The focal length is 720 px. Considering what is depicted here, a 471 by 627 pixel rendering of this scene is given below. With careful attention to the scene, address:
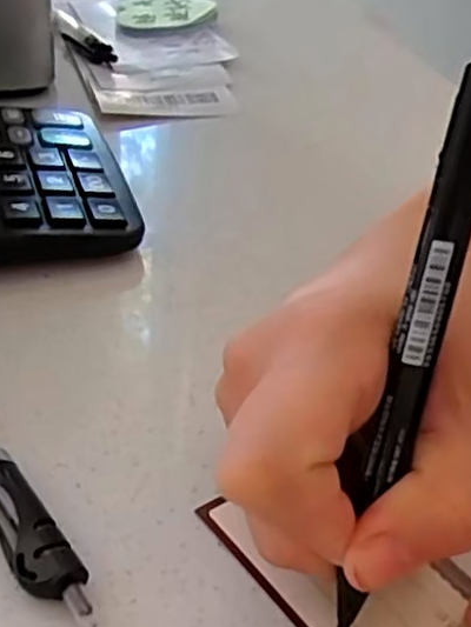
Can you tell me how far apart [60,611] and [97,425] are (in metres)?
0.067

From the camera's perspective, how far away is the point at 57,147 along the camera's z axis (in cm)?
32.6

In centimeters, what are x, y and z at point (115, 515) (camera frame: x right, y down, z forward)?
(-3.4, 5.7, 19.7)

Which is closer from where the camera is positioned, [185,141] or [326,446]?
[326,446]

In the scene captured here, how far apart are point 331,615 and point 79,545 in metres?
0.069

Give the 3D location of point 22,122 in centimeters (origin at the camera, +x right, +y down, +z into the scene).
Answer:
(-9.7, -8.4, 34.0)

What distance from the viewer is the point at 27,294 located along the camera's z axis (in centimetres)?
27.5

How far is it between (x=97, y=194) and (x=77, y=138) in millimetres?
49

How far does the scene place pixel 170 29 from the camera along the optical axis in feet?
1.605

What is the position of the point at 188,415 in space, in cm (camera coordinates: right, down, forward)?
(-1.5, 3.4, 23.2)

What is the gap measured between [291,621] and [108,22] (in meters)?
0.438

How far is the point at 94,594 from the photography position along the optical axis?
0.175 meters

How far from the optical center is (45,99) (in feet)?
1.364

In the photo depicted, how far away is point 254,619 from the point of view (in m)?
0.175

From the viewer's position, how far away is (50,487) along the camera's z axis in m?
0.201

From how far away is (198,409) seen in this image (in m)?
0.234

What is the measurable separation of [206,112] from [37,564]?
0.298m

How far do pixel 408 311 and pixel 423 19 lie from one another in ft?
5.662

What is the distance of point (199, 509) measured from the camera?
0.201 meters

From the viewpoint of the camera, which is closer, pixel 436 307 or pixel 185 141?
pixel 436 307
